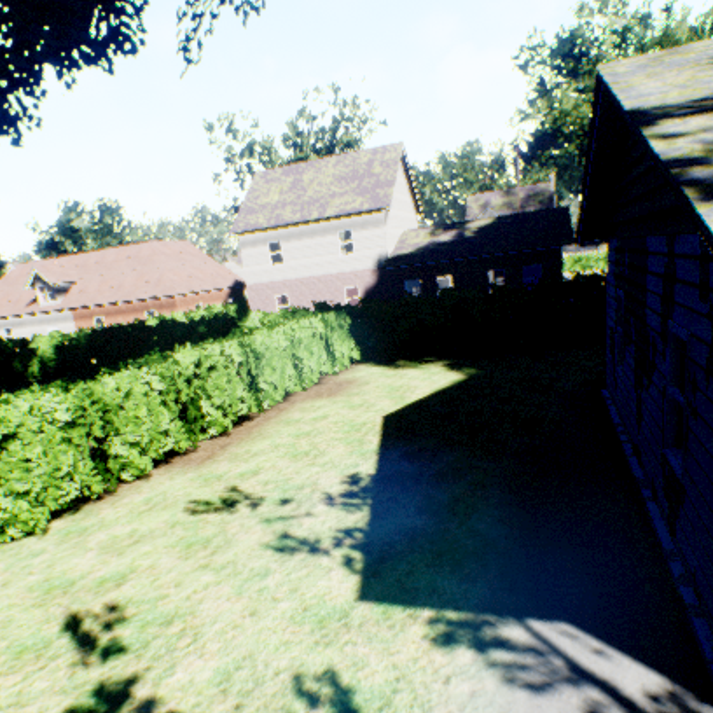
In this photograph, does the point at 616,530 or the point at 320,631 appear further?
the point at 616,530

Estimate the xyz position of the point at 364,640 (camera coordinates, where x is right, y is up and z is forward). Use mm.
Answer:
(81, -2941, 5466)

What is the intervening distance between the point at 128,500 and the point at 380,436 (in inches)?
216

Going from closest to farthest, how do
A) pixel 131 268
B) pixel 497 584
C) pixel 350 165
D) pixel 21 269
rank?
pixel 497 584 → pixel 350 165 → pixel 131 268 → pixel 21 269

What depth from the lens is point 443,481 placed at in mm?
9502

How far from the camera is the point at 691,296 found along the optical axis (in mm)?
5725

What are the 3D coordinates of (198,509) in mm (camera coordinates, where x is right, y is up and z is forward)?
(-2767, -2691, 9359)

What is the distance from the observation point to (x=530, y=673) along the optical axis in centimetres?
482

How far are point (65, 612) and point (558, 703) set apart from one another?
5724mm

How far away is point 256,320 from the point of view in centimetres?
2478

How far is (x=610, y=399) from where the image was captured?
41.7ft

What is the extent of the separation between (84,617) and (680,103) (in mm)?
8101

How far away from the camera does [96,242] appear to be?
57415mm

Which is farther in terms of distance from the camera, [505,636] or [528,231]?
[528,231]

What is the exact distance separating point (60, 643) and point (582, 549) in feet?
20.7

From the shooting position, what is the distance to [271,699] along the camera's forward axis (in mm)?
4732

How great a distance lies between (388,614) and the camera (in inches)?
231

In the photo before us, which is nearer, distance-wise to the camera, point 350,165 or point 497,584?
point 497,584

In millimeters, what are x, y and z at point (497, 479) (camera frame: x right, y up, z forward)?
(2342, -2105, 9336)

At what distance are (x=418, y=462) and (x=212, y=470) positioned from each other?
4279 millimetres

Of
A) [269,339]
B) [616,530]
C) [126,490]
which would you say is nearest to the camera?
[616,530]

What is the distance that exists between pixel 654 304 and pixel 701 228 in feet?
17.0

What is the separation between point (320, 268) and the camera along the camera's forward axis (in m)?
37.6
